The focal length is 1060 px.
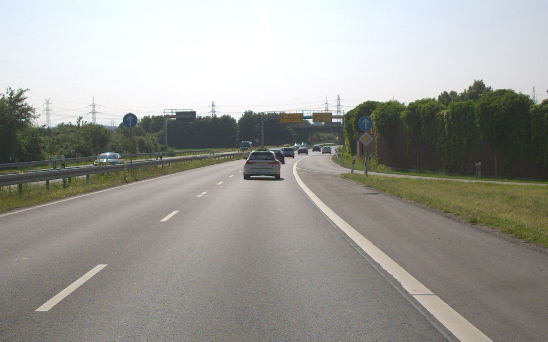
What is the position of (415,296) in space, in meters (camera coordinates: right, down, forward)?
(1.46, 1.29, 11.00)

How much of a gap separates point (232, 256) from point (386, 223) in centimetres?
721

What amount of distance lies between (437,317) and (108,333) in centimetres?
298

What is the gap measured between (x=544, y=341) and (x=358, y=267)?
17.2 feet

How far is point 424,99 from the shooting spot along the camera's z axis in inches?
2990

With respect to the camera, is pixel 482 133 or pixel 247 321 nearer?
pixel 247 321

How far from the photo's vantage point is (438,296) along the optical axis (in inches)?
434

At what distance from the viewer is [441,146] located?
240 ft

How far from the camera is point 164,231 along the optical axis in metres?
19.0

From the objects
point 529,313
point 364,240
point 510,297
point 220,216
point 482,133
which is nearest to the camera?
point 529,313

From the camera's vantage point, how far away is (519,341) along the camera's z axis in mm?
8488

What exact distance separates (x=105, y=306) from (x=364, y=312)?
245 cm

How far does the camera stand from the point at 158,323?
30.1 ft

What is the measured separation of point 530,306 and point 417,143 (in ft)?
224

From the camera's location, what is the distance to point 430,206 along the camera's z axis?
1095 inches

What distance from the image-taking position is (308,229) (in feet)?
64.0

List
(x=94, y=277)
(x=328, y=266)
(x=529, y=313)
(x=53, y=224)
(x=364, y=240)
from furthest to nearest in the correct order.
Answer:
1. (x=53, y=224)
2. (x=364, y=240)
3. (x=328, y=266)
4. (x=94, y=277)
5. (x=529, y=313)

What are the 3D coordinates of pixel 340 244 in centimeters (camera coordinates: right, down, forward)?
(105, 116, 1674)

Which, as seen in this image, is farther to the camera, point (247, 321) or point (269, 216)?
point (269, 216)

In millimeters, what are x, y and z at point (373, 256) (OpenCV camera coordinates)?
(1408, 1197, 14971)

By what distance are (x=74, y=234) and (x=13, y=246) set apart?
204 cm

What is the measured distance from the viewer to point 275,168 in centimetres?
5193

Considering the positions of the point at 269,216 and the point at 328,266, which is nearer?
the point at 328,266
